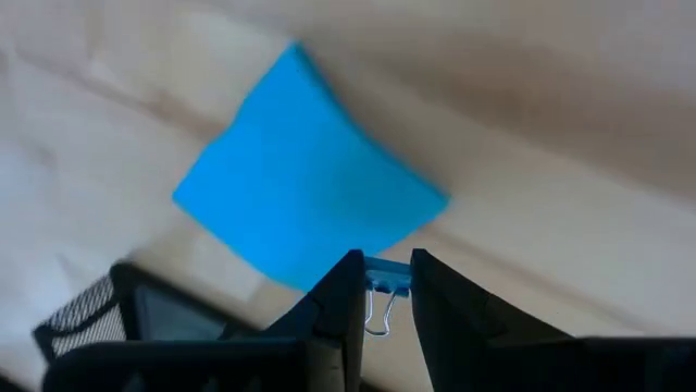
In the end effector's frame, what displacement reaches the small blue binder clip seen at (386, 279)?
right 0.0 in, then down 0.0 in, then back 0.3 in
